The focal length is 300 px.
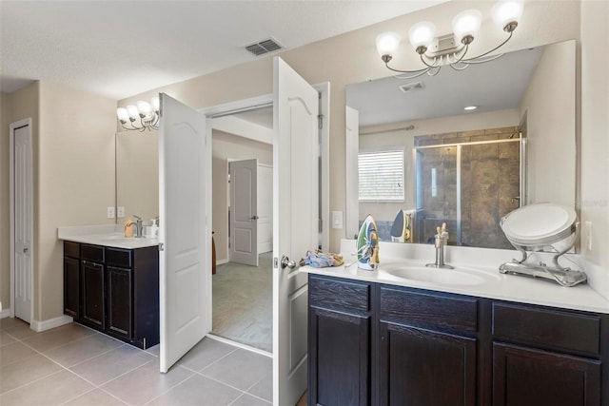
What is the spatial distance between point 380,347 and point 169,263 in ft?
5.27

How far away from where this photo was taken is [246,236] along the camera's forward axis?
5.91 meters

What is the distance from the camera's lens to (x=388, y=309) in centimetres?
149

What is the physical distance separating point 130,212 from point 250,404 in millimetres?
2601

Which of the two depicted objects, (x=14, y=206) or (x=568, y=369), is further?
(x=14, y=206)

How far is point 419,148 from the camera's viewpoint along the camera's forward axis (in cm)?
190

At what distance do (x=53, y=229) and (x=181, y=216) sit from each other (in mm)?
1738

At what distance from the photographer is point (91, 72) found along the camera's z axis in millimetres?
2822

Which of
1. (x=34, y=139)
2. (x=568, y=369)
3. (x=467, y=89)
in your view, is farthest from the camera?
(x=34, y=139)

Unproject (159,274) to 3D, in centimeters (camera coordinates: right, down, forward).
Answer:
(-119, 58, 244)

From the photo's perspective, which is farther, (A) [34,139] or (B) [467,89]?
(A) [34,139]

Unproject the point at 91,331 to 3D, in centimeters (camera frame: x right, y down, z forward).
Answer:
(-212, 128, 298)

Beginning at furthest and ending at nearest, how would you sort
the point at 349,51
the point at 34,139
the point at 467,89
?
the point at 34,139 > the point at 349,51 > the point at 467,89

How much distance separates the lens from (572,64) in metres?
1.51

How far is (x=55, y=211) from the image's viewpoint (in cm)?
310

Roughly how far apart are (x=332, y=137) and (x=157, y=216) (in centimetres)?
213

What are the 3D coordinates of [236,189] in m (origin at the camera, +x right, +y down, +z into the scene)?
(-1.37, -0.27, 6.04)

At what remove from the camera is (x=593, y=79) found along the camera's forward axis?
1.36m

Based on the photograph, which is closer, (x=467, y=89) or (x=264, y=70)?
(x=467, y=89)

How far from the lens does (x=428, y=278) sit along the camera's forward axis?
172 cm

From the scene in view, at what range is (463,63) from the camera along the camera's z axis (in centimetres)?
176

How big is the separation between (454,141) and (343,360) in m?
1.41

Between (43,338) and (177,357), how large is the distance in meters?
1.53
